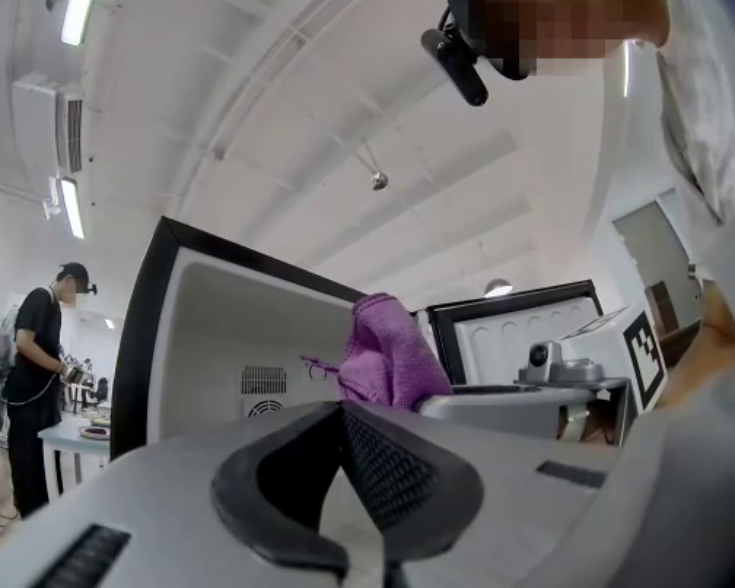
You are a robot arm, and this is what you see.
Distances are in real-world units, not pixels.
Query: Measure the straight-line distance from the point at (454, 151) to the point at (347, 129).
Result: About 1.51 m.
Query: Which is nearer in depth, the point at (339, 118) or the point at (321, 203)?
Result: The point at (339, 118) is nearer.
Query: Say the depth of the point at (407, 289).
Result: Its depth is about 5.46 m.
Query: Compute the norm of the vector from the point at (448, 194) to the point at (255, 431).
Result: Around 3.95 m.
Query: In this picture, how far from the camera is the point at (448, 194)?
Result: The point at (448, 194) sits about 3.38 m away.
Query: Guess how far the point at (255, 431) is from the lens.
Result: The depth is 0.07 m.
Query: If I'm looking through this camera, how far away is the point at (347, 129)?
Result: The point at (347, 129) sits about 2.25 m away.
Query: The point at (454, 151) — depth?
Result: About 2.69 m from the camera.
